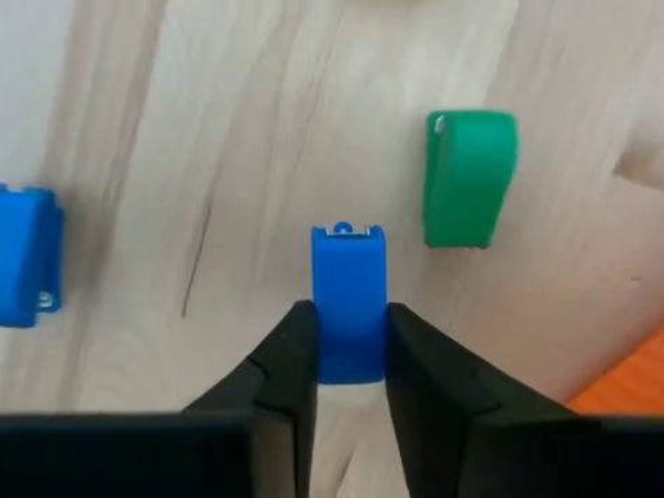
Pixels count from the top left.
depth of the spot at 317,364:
0.086 metres
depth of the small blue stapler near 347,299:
0.098 metres
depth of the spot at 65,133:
0.124 metres
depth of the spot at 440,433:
0.069 metres
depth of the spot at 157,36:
0.121 metres
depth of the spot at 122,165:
0.127 metres
